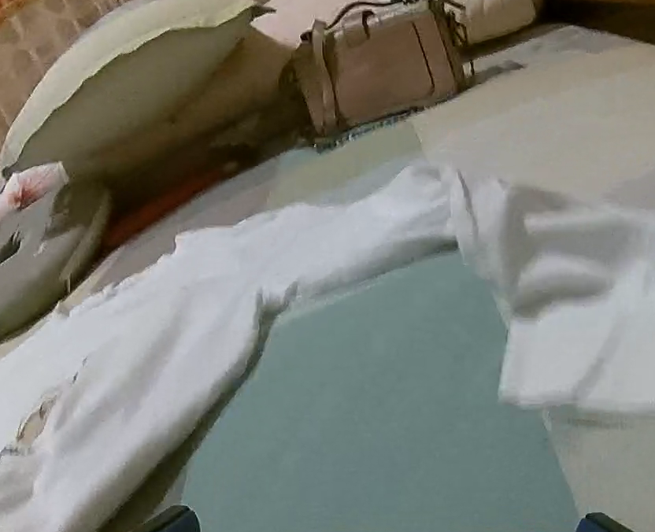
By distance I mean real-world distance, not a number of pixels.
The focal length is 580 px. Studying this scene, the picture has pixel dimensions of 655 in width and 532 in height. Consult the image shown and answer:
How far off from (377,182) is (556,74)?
267 millimetres

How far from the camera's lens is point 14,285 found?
726 millimetres

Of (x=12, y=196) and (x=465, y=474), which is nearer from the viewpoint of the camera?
(x=465, y=474)

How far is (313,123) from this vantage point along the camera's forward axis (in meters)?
0.772

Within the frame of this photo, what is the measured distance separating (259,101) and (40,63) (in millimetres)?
2112

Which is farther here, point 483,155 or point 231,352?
point 483,155

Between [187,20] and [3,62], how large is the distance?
2.281 m

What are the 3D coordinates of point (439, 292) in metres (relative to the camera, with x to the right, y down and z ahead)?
(0.060, 0.014, 0.310)

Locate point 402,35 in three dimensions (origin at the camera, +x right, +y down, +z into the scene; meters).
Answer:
(0.084, -0.285, 0.678)

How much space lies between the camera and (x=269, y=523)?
0.727 feet

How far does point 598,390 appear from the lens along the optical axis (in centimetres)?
19.5

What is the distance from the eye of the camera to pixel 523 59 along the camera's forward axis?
717mm

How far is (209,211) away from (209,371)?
407 millimetres

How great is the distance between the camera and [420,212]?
39.6 cm

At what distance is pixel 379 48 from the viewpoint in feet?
2.281

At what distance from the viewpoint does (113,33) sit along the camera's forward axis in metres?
0.739

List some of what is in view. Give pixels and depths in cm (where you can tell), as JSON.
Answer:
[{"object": "shirt", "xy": [94, 390]}, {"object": "sleeve", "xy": [623, 327], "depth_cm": 20.9}]

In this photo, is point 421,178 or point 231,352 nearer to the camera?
point 231,352
